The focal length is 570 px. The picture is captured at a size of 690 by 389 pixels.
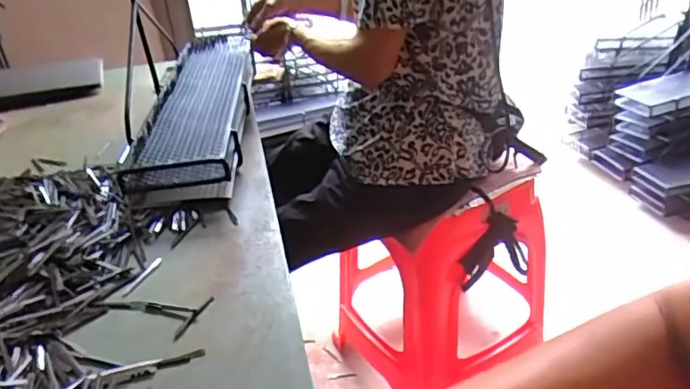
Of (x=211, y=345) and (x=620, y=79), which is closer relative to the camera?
(x=211, y=345)

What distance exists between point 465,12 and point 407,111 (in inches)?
6.73

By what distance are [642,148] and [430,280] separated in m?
1.323

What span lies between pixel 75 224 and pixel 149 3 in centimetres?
169.9

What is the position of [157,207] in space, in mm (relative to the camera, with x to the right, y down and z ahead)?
(-261, 18, 787)

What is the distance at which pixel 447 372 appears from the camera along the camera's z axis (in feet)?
3.578

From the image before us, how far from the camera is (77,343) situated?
1.876ft

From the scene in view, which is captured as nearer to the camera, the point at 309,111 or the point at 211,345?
the point at 211,345

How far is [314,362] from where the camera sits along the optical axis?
4.416 feet

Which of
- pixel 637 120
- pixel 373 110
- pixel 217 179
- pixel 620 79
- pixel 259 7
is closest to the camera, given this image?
pixel 217 179

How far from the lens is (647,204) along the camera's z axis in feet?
6.011

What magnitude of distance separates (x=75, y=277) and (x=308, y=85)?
76.28 inches

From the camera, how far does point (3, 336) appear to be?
550 mm

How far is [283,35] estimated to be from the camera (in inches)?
41.31

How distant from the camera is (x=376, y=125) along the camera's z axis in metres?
0.938

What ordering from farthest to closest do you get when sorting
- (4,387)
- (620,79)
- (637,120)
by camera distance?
(620,79) → (637,120) → (4,387)

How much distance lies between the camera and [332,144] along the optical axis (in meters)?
1.095

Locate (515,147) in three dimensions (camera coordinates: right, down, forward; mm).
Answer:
(315, -86, 1046)

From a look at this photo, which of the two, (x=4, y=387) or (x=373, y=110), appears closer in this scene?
(x=4, y=387)

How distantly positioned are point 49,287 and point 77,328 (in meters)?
0.075

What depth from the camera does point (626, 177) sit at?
6.329 feet

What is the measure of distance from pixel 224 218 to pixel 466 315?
0.876 m

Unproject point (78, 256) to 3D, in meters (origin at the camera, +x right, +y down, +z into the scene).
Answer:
(-0.316, 0.073, 0.672)
